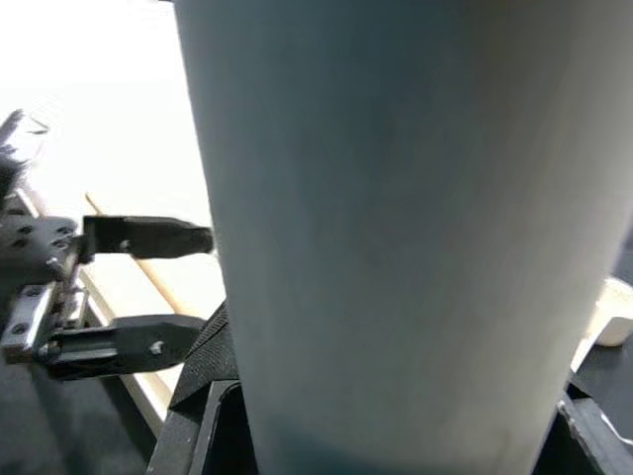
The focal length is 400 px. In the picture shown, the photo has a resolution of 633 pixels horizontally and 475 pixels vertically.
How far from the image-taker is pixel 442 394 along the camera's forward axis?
5.1 cm

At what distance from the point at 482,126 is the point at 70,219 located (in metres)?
0.231

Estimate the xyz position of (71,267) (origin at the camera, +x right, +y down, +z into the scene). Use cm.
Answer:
(-12.3, 1.8, 20.0)

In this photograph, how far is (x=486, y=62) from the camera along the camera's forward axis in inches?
1.36

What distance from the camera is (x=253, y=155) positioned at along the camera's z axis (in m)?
0.043

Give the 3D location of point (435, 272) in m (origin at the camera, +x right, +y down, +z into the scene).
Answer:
(0.013, 0.004, 0.043)

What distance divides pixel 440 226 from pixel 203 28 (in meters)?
0.031

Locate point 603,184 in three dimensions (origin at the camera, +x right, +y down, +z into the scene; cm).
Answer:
(3.0, -0.5, 4.2)

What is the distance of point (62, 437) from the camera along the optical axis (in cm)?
21.1

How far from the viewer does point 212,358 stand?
0.070 m

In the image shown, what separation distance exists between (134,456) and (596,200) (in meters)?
0.239

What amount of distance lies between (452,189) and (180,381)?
55mm

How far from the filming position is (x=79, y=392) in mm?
233

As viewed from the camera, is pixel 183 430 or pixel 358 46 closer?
pixel 358 46

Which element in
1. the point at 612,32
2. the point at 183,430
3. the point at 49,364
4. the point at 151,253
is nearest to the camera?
the point at 612,32

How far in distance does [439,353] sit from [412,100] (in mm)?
29

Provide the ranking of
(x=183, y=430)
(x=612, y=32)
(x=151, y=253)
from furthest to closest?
1. (x=151, y=253)
2. (x=183, y=430)
3. (x=612, y=32)

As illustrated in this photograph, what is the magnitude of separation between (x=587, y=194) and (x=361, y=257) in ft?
0.079

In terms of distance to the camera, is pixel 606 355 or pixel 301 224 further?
pixel 606 355

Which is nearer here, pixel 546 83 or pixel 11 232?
pixel 546 83

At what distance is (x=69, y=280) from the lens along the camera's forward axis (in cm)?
19.4

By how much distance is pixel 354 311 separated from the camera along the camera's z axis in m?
0.046

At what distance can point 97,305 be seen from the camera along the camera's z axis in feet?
0.843
